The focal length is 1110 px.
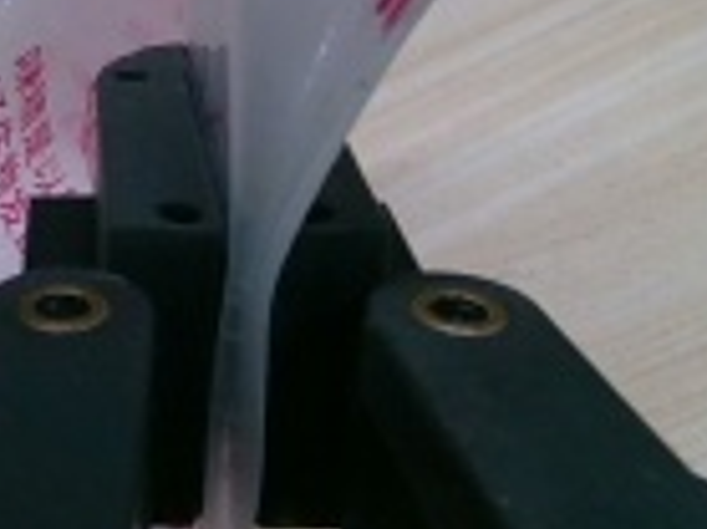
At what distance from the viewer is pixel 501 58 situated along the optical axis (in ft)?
0.727

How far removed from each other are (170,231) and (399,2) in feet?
0.079

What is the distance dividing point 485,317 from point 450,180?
0.124m

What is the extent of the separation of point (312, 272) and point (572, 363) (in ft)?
0.070

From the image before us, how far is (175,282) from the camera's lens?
84mm

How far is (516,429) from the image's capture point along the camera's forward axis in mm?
69

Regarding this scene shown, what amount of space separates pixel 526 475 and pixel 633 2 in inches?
7.39

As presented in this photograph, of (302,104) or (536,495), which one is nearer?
(536,495)

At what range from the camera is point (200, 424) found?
8.9 centimetres

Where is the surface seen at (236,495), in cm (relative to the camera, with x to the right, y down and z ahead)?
(-1.0, 1.8, 9.0)

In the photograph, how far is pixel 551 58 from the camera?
0.224 m

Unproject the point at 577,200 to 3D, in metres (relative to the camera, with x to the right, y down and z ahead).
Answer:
(0.038, -0.012, 0.207)

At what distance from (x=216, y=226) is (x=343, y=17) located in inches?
0.73

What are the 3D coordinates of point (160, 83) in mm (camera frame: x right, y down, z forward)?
(-19, -17, 105)

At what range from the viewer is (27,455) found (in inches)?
2.39

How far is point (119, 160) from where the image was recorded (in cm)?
8.9

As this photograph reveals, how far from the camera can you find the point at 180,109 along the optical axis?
100 millimetres

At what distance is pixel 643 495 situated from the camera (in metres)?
0.065

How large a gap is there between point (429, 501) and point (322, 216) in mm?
28
